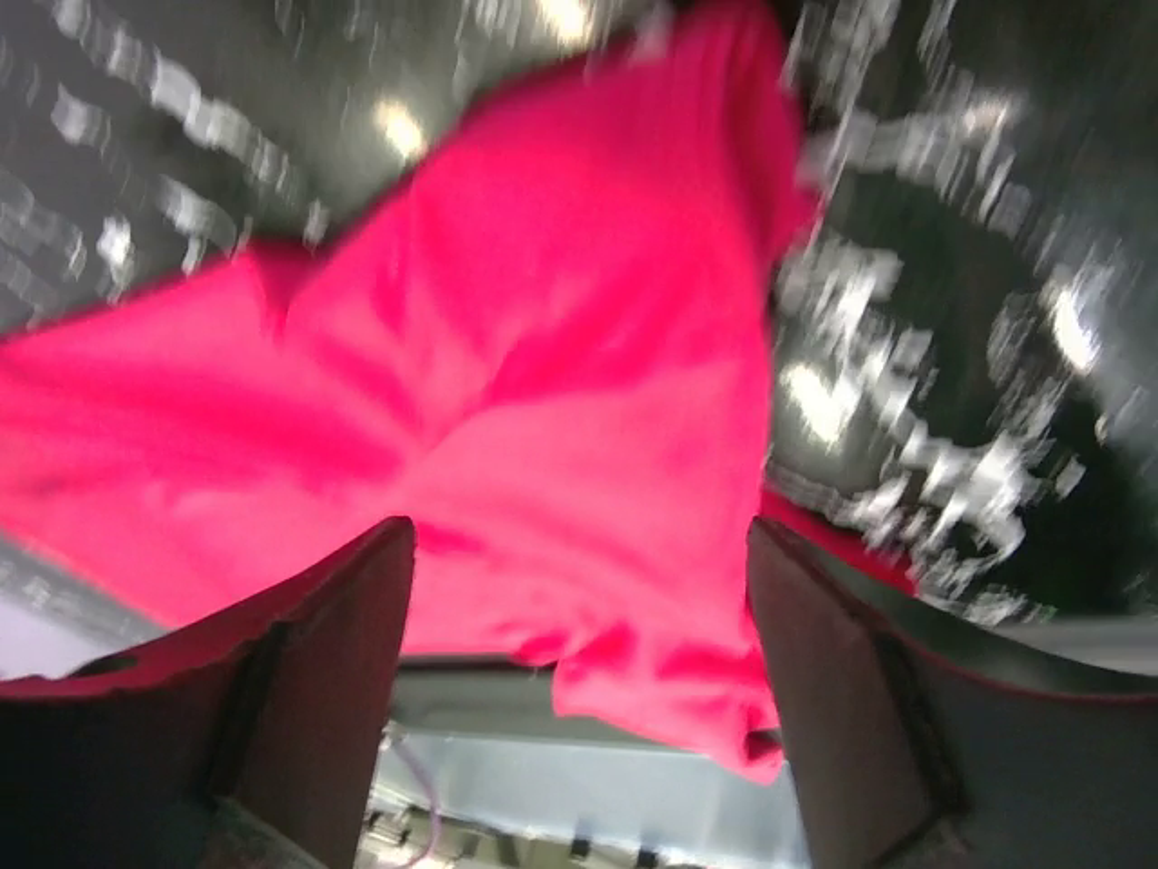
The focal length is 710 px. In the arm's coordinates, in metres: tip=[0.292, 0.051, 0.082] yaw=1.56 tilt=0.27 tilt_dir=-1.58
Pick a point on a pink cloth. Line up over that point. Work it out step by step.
Pink cloth: pixel (525, 366)
Going straight down, the gripper lands at: (627, 385)
Gap right in the picture ≈ -0.029 m
Gap up in the picture ≈ -0.006 m (measured in the arm's xy plane; from this camera angle, the point appears above the landing spot)
Picture right, in the arm's axes = (cos(yaw), sin(yaw)) = (cos(1.56), sin(1.56)) = (0.011, 1.000)
Picture up, in the arm's axes = (-sin(yaw), cos(yaw)) = (-1.000, 0.011)
Move = gap right × picture right + gap up × picture up = -0.029 × (0.011, 1.000) + (-0.006) × (-1.000, 0.011) = (0.006, -0.029) m
New position = tip + move = (0.292, 0.051) + (0.006, -0.029) = (0.298, 0.022) m
Length of the move = √(0.006² + (-0.029)²) = 0.030 m
Lined up before moving (within 0.02 m)? 0.030 ≥ 0.02, so no
